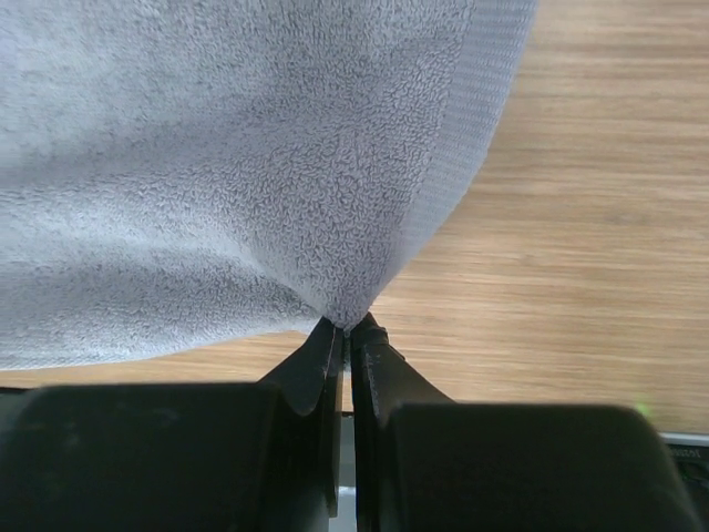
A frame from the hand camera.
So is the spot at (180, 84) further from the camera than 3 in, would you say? Yes.
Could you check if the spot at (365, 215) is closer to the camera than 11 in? Yes.
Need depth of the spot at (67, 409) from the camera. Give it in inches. It's about 1.3 in away.
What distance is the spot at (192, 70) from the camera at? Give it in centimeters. The depth is 12.4 cm.
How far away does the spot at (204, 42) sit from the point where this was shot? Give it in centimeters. Roughly 11.9 cm from the viewpoint.
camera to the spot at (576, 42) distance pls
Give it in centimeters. Close to 11.6 cm.
